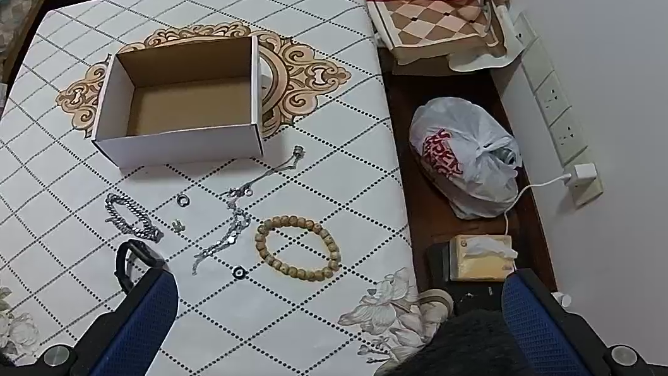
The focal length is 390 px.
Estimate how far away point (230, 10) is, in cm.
52.6
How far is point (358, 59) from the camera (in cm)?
49.6
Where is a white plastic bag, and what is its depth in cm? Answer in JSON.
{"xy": [466, 154], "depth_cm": 74.3}
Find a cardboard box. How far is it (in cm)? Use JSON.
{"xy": [172, 103], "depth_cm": 44.9}
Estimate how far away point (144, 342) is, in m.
0.08
